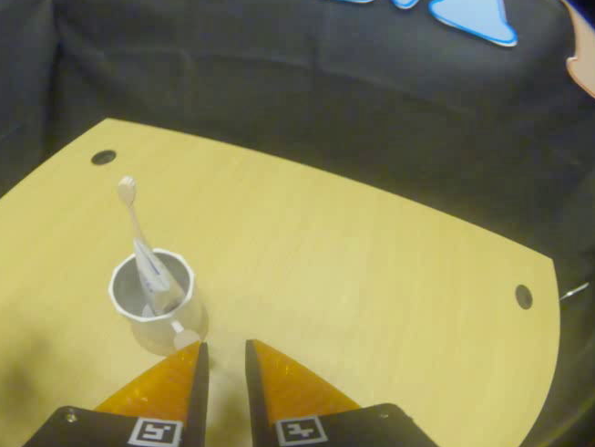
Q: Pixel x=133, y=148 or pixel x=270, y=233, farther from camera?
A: pixel x=133, y=148
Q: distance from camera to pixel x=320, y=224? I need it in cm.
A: 48
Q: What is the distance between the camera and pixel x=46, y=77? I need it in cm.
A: 56
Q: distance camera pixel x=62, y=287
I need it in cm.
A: 29
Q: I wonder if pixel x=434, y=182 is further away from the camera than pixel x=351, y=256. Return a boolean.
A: True
